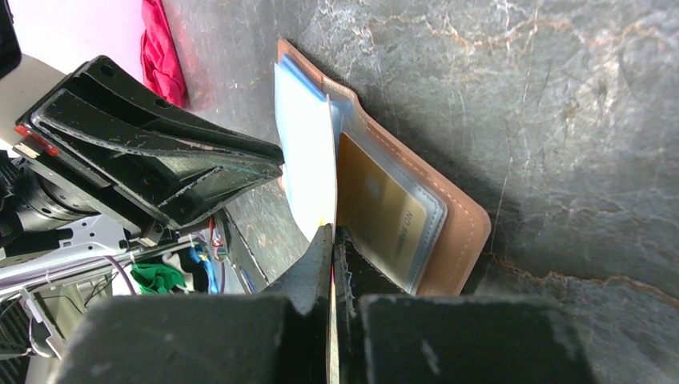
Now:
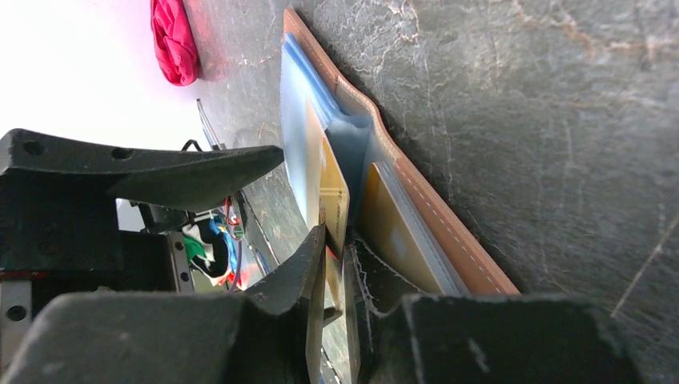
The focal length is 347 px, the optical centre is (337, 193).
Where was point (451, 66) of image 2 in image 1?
[395, 66]
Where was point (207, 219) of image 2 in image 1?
[188, 247]
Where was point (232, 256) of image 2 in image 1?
[212, 284]
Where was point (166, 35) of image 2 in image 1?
[155, 69]
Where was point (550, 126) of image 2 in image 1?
[452, 96]
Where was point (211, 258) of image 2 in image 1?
[191, 288]
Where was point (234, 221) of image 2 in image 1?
[217, 243]
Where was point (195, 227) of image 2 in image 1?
[175, 256]
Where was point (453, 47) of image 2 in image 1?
[395, 53]
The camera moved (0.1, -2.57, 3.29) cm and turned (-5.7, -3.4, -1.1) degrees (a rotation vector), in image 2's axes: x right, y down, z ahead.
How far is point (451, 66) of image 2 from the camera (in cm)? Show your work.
Match in image 1: (395, 66)
Lens distortion: small
With the camera's turn undone = (395, 66) rotated by (5.7, 3.4, 1.1) degrees = (422, 25)
Disparity in y = 25 − 66 = -41 px
Pixels from centre = 25 − 193 = -168 px
Depth = (focal length × move down − pixels from centre × move ahead) ÷ disparity = (347 × (-2.57) − (-168) × 3.29) ÷ (-41) = (-891.79 − (-552.72)) ÷ (-41) = -339.07 ÷ (-41) = 8.3 cm
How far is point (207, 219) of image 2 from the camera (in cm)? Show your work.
Match in image 1: (188, 247)
Lens distortion: small
With the camera's turn undone = (188, 247) rotated by (5.7, 3.4, 1.1) degrees = (213, 209)
Disparity in y = 209 − 219 = -10 px
Pixels from centre = 209 − 193 = 16 px
Depth = (focal length × move down − pixels from centre × move ahead) ÷ disparity = (347 × (-2.57) − 16 × 3.29) ÷ (-10) = (-891.79 − 52.64) ÷ (-10) = -944.43 ÷ (-10) = 94.4 cm
